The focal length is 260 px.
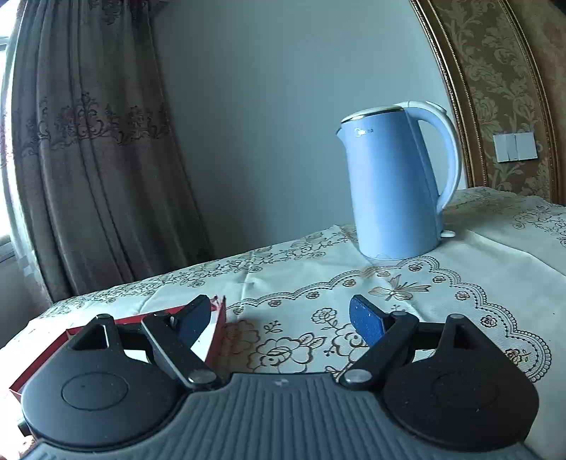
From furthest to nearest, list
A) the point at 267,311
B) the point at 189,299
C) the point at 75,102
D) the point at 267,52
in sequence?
1. the point at 267,52
2. the point at 75,102
3. the point at 189,299
4. the point at 267,311

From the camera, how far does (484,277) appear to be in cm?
25.1

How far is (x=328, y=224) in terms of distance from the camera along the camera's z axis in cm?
109.6

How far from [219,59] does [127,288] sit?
106.1 centimetres

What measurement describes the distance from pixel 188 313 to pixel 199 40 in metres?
1.41

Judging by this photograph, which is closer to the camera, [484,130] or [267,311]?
[267,311]

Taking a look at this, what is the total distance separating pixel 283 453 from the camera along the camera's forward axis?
0.04 meters

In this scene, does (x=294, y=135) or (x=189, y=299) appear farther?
(x=294, y=135)

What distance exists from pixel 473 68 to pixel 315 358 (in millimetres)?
934

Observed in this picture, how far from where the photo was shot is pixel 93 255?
79.1 cm

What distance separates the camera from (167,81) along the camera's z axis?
1.16 m

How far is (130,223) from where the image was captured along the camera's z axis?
3.120ft

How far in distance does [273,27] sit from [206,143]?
635mm

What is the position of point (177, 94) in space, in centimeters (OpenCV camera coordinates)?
(-54.1, -73.9, 116.8)

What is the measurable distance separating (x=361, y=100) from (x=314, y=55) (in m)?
0.27

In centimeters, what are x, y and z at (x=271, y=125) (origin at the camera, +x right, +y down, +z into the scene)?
(-3.9, -46.2, 104.6)

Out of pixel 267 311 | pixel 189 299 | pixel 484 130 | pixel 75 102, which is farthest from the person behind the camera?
pixel 75 102

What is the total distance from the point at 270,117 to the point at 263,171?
0.778ft

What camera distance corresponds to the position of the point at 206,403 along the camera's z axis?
0.153ft

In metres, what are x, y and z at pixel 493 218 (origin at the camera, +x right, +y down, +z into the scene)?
(0.411, -0.033, 0.389)

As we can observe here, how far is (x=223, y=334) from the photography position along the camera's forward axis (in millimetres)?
296

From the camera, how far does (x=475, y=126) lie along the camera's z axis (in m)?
0.62

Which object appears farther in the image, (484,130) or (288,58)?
(288,58)
